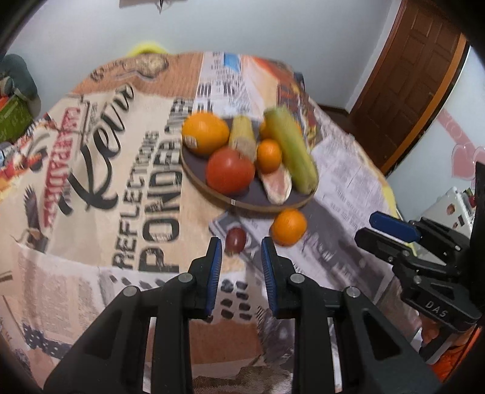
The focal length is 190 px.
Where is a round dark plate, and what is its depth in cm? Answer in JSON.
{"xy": [242, 204], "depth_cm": 18.7}
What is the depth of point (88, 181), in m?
0.178
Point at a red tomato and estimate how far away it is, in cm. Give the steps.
Pixel: (231, 171)
Endpoints: (208, 159), (248, 186)
Size in the image = sqrt((248 - 208)^2 + (186 - 159)^2) = 48 px
True size ≈ 4.8 cm
Depth = focal length * true size / size in the image = 190 * 4.8 / 48 = 19.0 cm
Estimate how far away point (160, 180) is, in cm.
20.8
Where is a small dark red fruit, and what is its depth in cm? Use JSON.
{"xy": [235, 239], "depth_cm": 17.7}
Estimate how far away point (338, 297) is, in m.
0.064
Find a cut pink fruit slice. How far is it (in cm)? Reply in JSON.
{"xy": [278, 184], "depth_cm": 21.5}
